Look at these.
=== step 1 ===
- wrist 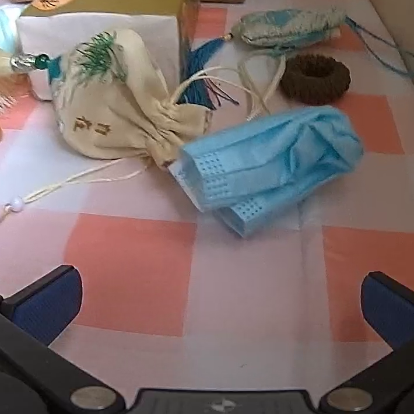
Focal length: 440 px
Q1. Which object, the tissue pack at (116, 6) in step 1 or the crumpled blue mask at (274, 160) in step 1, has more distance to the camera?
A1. the tissue pack

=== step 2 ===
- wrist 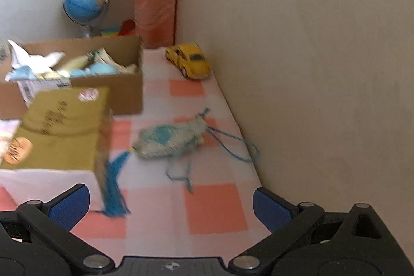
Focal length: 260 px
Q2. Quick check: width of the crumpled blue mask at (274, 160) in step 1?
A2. ~4.4 centimetres

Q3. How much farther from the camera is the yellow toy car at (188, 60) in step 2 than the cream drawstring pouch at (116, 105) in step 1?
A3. 21.1 centimetres

